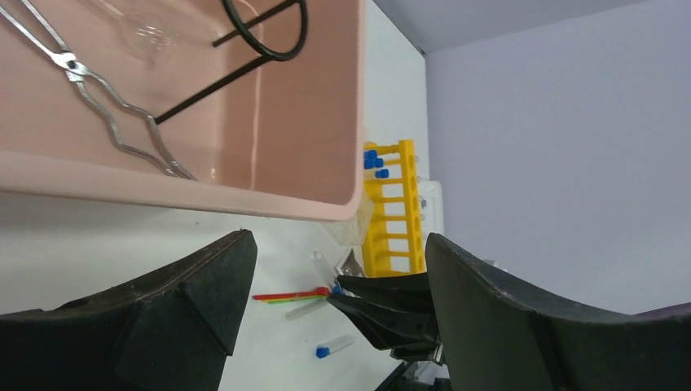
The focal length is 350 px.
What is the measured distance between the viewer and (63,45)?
0.228 meters

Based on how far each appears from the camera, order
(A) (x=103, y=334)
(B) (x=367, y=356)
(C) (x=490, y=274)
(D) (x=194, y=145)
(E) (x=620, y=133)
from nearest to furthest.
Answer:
(A) (x=103, y=334) → (C) (x=490, y=274) → (D) (x=194, y=145) → (B) (x=367, y=356) → (E) (x=620, y=133)

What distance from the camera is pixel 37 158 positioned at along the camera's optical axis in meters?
0.102

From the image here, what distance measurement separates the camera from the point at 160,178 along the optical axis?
0.135 m

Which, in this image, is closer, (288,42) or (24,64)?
(24,64)

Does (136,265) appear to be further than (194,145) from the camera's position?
No

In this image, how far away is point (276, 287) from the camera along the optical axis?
399 millimetres

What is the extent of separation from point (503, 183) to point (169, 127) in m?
0.786

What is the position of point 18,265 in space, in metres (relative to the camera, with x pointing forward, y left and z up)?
(0.207, 0.197, -0.039)

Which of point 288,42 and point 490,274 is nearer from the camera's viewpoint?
point 490,274

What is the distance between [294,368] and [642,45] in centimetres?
91.4

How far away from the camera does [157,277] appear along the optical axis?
0.092 meters

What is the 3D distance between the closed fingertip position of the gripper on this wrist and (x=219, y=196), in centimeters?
5.7

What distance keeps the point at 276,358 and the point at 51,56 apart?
1.106ft

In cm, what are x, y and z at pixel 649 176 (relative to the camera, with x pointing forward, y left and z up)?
(73.9, -63.4, 4.9)

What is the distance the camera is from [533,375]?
0.061m

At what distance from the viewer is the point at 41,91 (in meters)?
0.218

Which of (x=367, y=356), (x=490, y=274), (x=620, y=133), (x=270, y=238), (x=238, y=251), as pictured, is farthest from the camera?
(x=620, y=133)

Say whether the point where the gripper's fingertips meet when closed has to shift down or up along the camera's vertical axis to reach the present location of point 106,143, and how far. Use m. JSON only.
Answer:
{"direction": "up", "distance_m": 0.056}

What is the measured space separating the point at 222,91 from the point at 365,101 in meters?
0.319

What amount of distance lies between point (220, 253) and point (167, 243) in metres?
0.208

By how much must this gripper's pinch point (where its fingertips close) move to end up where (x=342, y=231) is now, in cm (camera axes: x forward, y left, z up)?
(37.7, 0.6, -3.1)

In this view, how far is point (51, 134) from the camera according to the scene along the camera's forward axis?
22.2 centimetres

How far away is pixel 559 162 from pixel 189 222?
0.811m

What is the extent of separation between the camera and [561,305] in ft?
0.236

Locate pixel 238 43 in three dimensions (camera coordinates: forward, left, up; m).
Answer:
(0.342, 0.109, 0.152)

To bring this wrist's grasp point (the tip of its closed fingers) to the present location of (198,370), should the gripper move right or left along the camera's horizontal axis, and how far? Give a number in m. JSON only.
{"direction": "left", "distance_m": 0.037}
